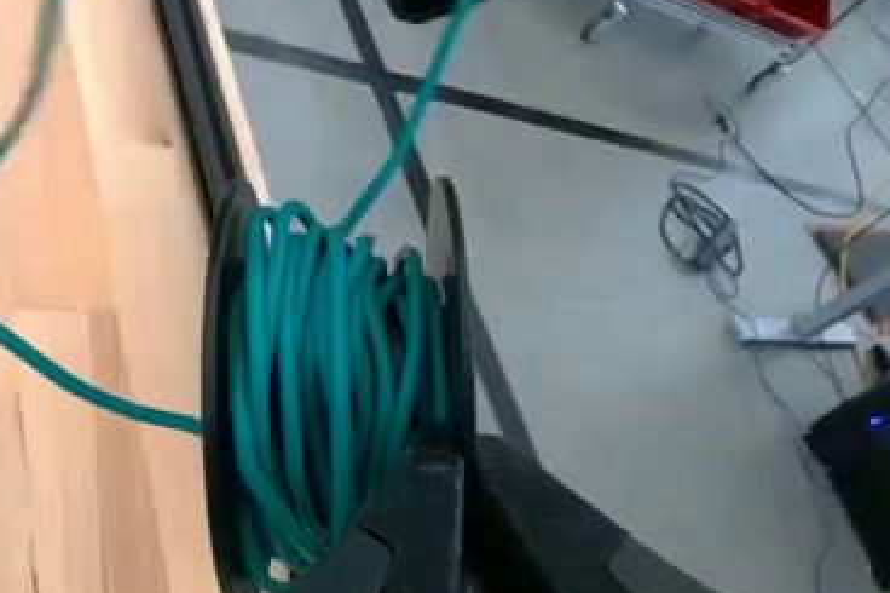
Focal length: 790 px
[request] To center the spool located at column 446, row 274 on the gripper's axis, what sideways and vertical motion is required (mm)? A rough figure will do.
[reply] left: 2 mm; up: 22 mm
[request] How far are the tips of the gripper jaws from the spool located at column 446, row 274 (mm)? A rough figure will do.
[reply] 28 mm
